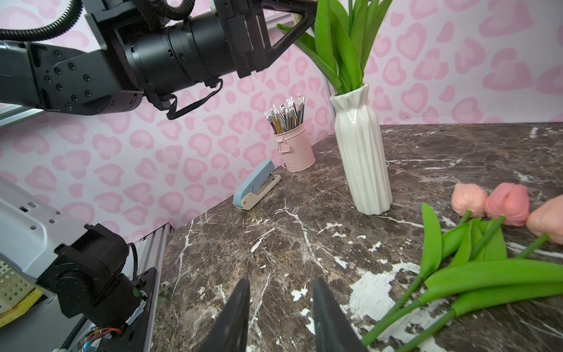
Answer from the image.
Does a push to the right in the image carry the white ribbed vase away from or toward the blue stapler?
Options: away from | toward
away from
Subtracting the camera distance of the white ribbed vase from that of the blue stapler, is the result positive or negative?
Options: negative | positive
positive
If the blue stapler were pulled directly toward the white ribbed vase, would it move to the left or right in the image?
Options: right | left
right
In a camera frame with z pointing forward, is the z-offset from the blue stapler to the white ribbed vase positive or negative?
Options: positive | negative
negative
